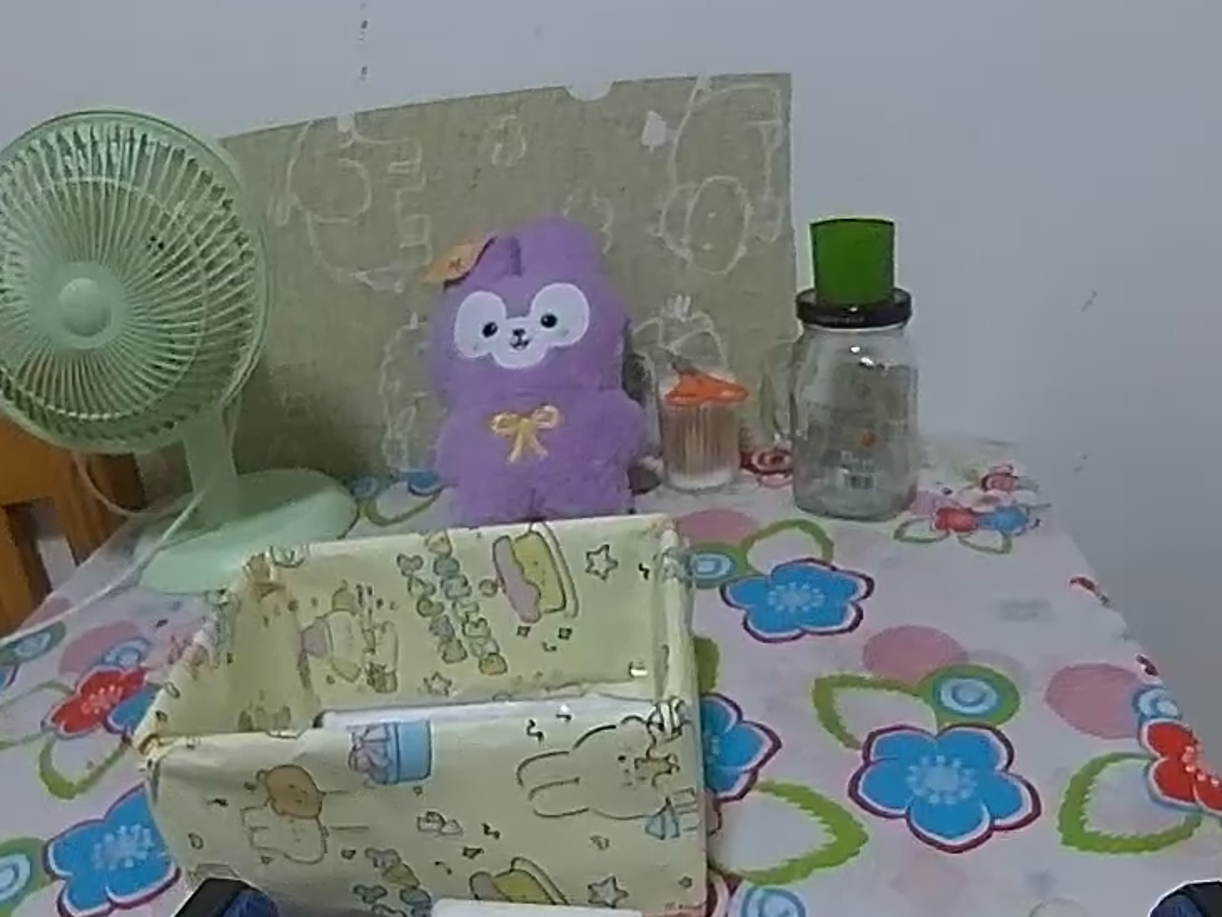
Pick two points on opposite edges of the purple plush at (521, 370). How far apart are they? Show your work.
Real size ≈ 13.0 cm
Opposite edges: (431, 379), (622, 361)
Size in the image = √((622 - 431)² + (379 - 361)²) = 192 px
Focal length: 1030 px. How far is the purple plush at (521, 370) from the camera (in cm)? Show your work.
Distance from the camera = focal length · real size / size in the image = 1030 · 13.0 / 192 = 69.7 cm
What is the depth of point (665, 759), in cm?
32.4
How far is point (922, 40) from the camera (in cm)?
63.9
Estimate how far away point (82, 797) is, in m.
0.44
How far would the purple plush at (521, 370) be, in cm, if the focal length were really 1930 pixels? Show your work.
Distance from the camera = focal length · real size / size in the image = 1930 · 13.0 / 192 = 130.7 cm
